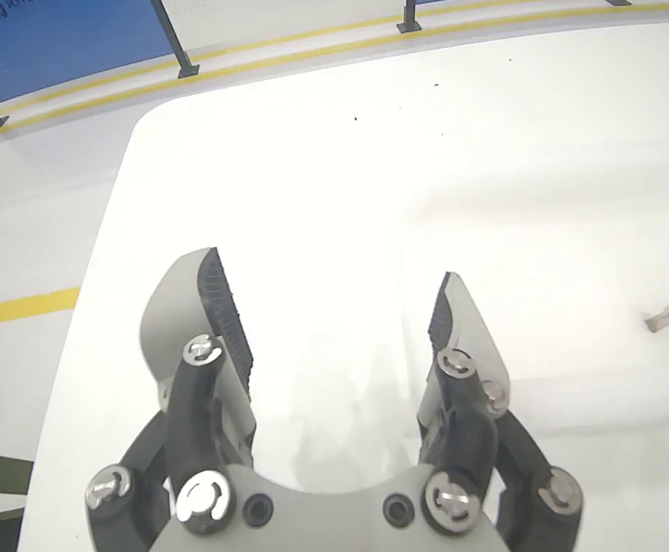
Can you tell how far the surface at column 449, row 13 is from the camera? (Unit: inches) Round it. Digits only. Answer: 79
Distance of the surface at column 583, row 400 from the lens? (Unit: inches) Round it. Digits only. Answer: 6
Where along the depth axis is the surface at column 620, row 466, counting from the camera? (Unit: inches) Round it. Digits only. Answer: 6
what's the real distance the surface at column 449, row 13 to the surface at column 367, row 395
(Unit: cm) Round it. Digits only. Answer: 260
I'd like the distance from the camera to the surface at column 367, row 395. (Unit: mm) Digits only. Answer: 165
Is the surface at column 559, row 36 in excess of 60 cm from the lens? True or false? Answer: False.
